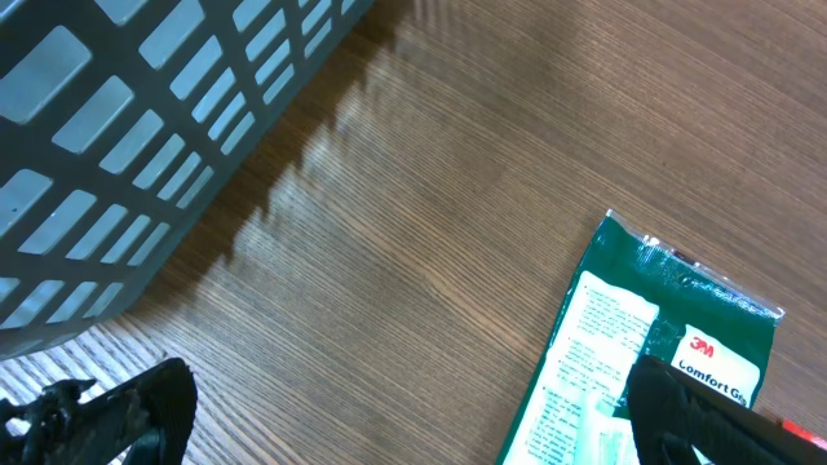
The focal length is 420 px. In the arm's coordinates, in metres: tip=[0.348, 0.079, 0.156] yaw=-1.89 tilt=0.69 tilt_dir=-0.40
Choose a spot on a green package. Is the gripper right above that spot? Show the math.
Green package: at (650, 304)
Where the gripper would land: (393, 349)
Gap right in the image ≈ 0.161 m
Gap up in the image ≈ 0.029 m
Image right, in the arm's axes = (cos(yaw), sin(yaw)) = (cos(-1.89), sin(-1.89)) = (-0.314, -0.949)
Image up, in the arm's axes = (-sin(yaw), cos(yaw)) = (0.949, -0.314)
Move = gap right × image right + gap up × image up = 0.161 × (-0.314, -0.949) + 0.029 × (0.949, -0.314) = (-0.023, -0.162) m
New position = tip + move = (0.348, 0.079) + (-0.023, -0.162) = (0.325, -0.083) m
Distance to move = √((-0.023)² + (-0.162)²) = 0.164 m
Lined up (within 0.02 m)? 0.164 ≥ 0.02, so no
